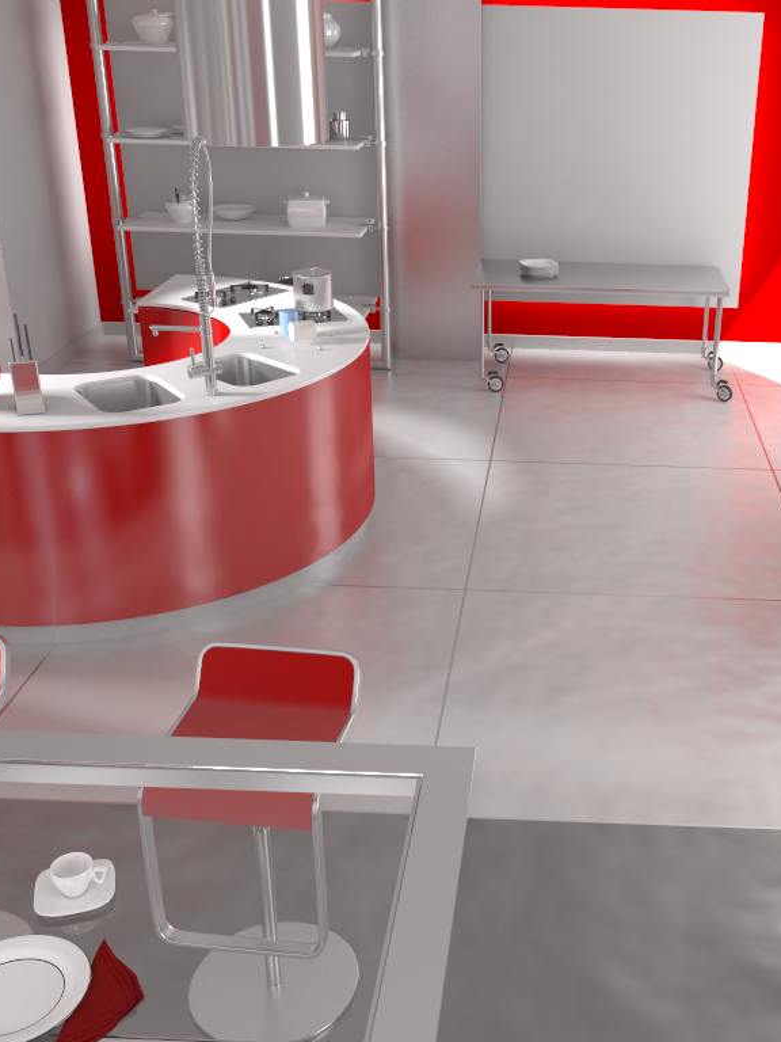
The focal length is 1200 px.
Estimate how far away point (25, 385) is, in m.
4.247
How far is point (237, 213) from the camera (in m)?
7.533
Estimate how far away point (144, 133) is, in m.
7.196
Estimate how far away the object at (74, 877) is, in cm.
187.1
